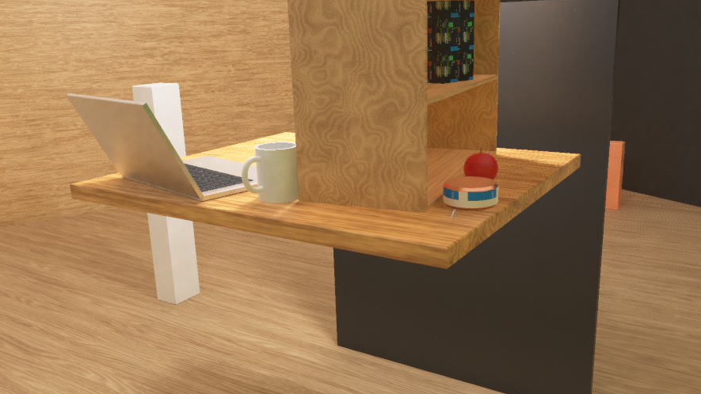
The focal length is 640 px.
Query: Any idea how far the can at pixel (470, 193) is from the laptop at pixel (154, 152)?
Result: 0.522 metres
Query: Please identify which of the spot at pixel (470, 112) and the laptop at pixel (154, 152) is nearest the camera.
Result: The laptop at pixel (154, 152)
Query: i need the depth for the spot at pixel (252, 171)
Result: 1.236 metres
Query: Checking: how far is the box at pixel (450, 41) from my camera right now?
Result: 1.158 metres
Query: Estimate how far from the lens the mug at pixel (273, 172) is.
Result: 1.036 metres
